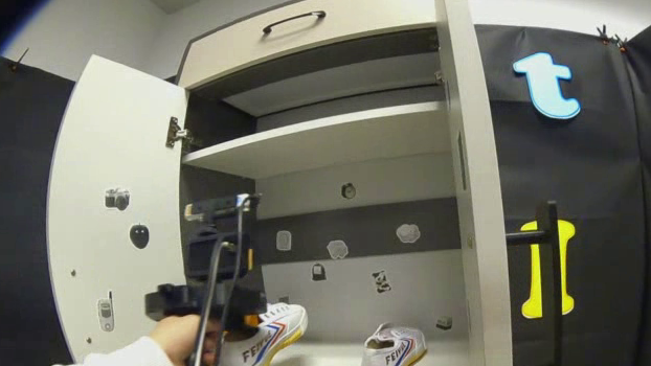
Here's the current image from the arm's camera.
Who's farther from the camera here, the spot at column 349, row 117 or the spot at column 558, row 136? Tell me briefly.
It would be the spot at column 558, row 136.
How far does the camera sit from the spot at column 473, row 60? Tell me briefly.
Estimated at 0.166 meters.
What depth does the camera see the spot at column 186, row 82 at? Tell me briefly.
Around 0.601 meters.
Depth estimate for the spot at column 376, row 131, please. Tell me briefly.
Maybe 0.533 meters.
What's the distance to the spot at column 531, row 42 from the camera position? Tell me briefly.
Its depth is about 0.967 meters.
